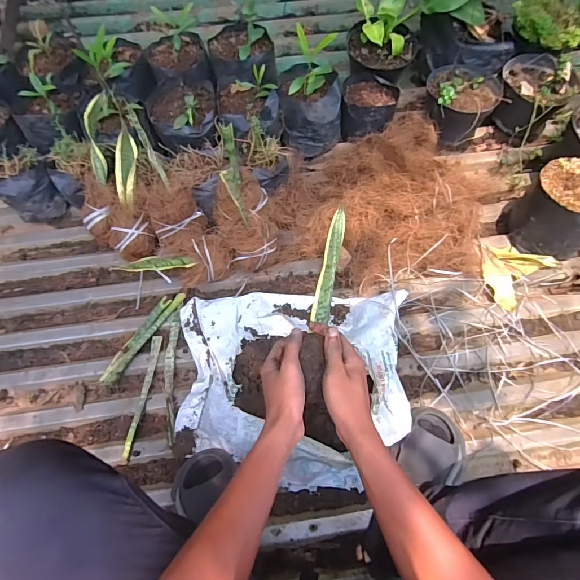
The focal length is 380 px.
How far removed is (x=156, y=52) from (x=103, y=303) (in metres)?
0.607

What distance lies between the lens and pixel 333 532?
647 mm

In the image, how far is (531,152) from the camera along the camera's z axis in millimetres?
919

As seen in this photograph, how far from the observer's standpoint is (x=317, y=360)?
483 mm

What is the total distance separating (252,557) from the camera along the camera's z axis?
351 millimetres

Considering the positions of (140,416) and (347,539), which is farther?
(140,416)

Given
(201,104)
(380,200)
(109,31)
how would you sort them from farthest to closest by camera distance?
1. (109,31)
2. (201,104)
3. (380,200)

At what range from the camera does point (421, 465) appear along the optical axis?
0.638 m

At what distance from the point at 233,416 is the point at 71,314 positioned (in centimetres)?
44.0

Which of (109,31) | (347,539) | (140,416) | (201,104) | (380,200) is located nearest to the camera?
(347,539)

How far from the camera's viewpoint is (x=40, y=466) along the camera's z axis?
30.4 cm

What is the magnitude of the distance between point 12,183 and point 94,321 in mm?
335

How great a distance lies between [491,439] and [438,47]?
926mm

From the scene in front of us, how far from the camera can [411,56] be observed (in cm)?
94.0

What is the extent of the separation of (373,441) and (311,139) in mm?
718

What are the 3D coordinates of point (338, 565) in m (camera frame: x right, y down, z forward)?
(0.080, 0.458, 0.638)

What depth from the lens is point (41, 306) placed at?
82.2 cm

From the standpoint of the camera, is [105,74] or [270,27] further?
[270,27]

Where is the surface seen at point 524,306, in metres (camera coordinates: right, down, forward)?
(0.490, 0.035, 0.799)

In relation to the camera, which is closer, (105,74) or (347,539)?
(347,539)

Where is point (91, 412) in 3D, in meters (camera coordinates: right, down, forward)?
(-0.373, 0.230, 0.720)

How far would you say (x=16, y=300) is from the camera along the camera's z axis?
824 mm

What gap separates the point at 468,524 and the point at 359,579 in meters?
0.240
